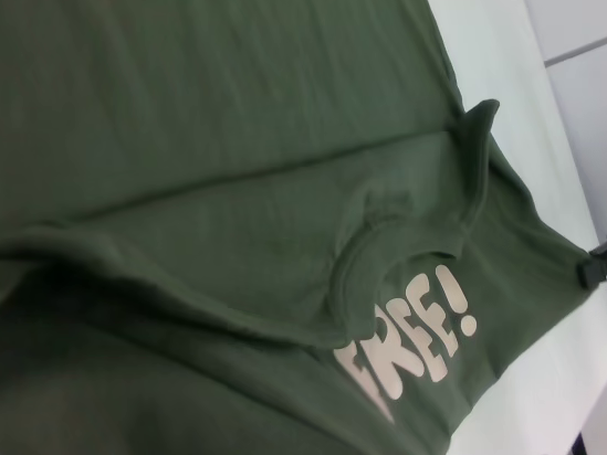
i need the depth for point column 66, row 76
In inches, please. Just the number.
9.6
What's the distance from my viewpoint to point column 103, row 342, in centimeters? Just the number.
21.9
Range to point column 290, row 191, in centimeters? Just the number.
34.0
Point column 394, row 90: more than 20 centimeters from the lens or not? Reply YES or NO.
YES
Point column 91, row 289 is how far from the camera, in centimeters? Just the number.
22.1
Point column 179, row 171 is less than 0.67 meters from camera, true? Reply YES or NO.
YES
